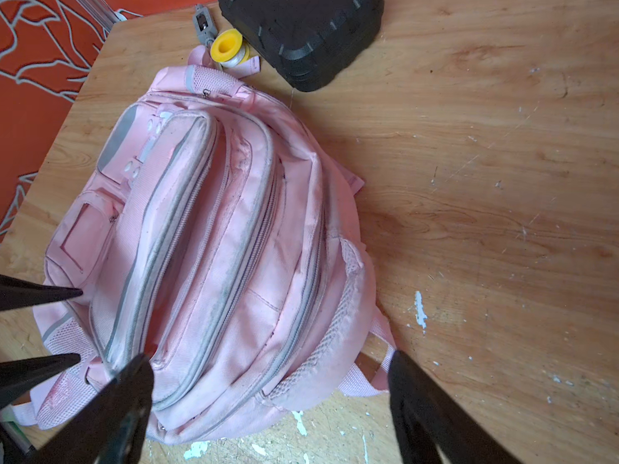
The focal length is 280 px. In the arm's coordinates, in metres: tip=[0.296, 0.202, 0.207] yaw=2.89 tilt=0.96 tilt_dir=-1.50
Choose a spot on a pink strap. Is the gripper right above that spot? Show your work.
Pink strap: at (355, 386)
Where the gripper would land: (342, 351)
Gap right in the image ≈ -0.001 m
Gap up in the image ≈ -0.027 m
Image right, in the arm's axes = (cos(yaw), sin(yaw)) = (cos(2.89), sin(2.89)) = (-0.969, 0.249)
Image up, in the arm's axes = (-sin(yaw), cos(yaw)) = (-0.249, -0.969)
Move = gap right * image right + gap up * image up = -0.001 * (-0.969, 0.249) + (-0.027) * (-0.249, -0.969) = (0.008, 0.026) m
Target = tip + move = (0.296, 0.202) + (0.008, 0.026) = (0.304, 0.228) m
Distance to move = sqrt(0.008^2 + 0.026^2) = 0.027 m
Lined up (within 0.02 m)? 0.027 >= 0.02, so no
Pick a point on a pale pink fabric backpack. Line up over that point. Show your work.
Pale pink fabric backpack: at (205, 240)
Where the gripper would land: (342, 351)
Gap right in the image ≈ -0.082 m
Gap up in the image ≈ 0.071 m
Image right, in the arm's axes = (cos(yaw), sin(yaw)) = (cos(2.89), sin(2.89)) = (-0.969, 0.249)
Image up, in the arm's axes = (-sin(yaw), cos(yaw)) = (-0.249, -0.969)
Move = gap right * image right + gap up * image up = -0.082 * (-0.969, 0.249) + 0.071 * (-0.249, -0.969) = (0.062, -0.089) m
Target = tip + move = (0.296, 0.202) + (0.062, -0.089) = (0.358, 0.113) m
Distance to move = sqrt(0.062^2 + (-0.089)^2) = 0.108 m
Already lined up (within 0.02 m)? 0.108 >= 0.02, so no
